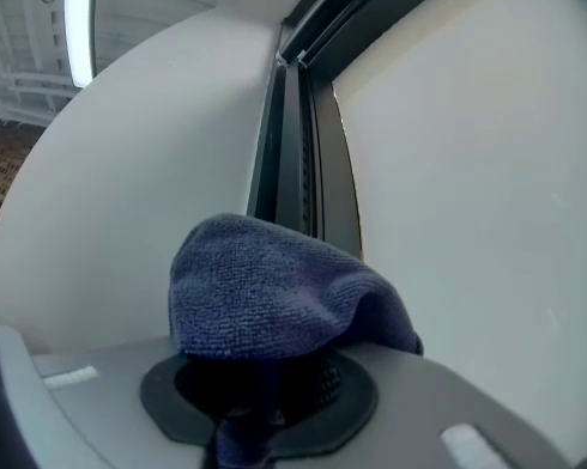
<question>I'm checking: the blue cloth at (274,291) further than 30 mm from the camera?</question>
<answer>Yes.</answer>
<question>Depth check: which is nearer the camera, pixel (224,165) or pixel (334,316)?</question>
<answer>It's pixel (334,316).</answer>
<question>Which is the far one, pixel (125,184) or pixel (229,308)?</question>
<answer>Pixel (125,184) is further away.</answer>
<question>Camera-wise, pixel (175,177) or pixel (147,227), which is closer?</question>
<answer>pixel (147,227)</answer>
